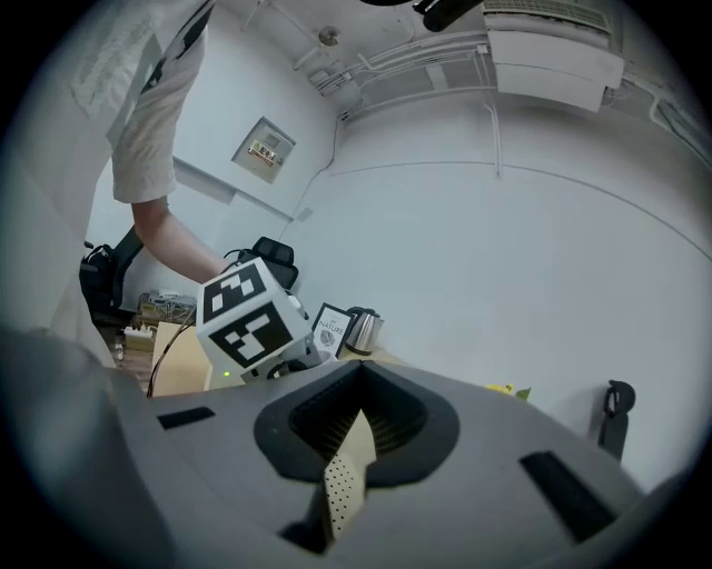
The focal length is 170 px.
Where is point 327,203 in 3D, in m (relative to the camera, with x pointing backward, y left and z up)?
(-1.531, 0.295, 0.753)

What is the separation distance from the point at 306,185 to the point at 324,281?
1.10 metres

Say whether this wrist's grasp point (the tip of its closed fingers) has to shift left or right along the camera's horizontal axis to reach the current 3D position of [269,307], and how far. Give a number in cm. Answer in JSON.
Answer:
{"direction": "left", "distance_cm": 6.0}

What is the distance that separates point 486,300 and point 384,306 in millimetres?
560

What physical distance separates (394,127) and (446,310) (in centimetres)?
172.1

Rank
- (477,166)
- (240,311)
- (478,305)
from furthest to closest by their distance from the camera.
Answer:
(477,166) → (478,305) → (240,311)

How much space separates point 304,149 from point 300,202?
0.59 metres

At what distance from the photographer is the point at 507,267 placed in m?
0.67

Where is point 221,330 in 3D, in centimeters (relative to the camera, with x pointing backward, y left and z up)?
(-10.0, 9.8, -3.6)

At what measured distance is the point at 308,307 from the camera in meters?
1.37

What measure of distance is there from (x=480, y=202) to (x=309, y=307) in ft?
4.62

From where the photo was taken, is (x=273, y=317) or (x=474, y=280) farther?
(x=474, y=280)

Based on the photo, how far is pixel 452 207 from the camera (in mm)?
883

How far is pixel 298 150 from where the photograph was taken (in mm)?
1409

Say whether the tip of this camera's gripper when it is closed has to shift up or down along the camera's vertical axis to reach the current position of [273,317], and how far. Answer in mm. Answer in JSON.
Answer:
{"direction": "up", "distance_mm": 25}

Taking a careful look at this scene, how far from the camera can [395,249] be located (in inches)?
40.94

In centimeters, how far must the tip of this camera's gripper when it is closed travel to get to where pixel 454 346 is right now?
85.2

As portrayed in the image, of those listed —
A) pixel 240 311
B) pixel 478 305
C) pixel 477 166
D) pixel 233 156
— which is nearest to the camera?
pixel 240 311

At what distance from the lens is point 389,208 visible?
3.690 ft

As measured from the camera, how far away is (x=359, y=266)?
3.822ft

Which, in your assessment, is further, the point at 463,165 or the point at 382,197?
the point at 382,197

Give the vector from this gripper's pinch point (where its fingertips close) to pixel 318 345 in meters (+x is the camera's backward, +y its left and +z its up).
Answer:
(-0.517, 0.147, -0.196)

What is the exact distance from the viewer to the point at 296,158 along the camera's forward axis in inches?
56.26

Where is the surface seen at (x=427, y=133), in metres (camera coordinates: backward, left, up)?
(-1.060, -0.573, 1.217)

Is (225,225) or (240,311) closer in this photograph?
(240,311)

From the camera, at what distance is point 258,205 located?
1.34 meters

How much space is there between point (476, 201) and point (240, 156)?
181.7 cm
